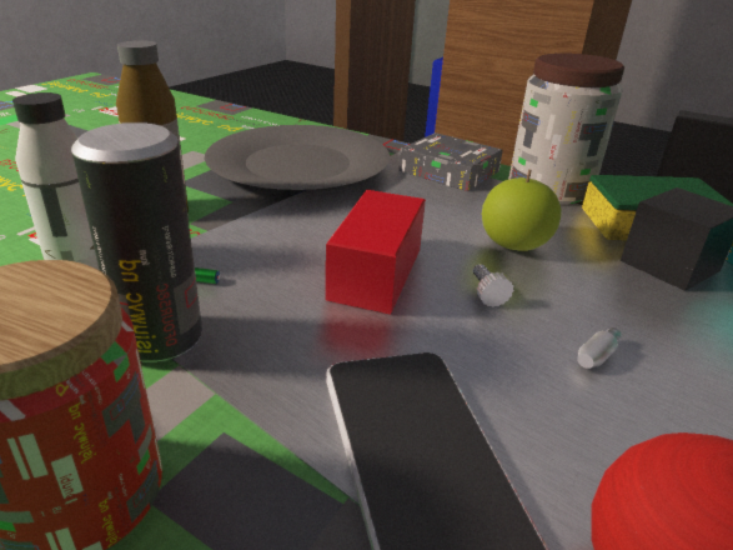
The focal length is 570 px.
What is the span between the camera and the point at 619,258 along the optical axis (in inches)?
18.82

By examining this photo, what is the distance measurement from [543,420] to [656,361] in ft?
0.33

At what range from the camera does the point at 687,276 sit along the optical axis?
434 millimetres

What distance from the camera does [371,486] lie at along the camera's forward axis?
10.39 inches

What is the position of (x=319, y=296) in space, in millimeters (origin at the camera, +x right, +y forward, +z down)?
(-35, 408, 16)

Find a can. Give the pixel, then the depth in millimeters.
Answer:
(142, 231), 289 millimeters

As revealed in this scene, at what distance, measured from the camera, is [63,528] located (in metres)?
0.21

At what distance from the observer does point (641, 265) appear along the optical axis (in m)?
0.46

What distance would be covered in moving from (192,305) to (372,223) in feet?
0.46

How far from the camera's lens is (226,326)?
372mm

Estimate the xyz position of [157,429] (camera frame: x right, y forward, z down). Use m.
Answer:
(-0.111, 0.297, 0.082)

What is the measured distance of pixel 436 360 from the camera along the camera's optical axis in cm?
34.3

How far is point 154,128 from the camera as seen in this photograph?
0.979 feet

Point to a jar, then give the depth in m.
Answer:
(567, 121), 0.517 m

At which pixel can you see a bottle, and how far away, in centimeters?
(53, 179), 37.2 centimeters

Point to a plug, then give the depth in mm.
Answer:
[598,348], 351 mm
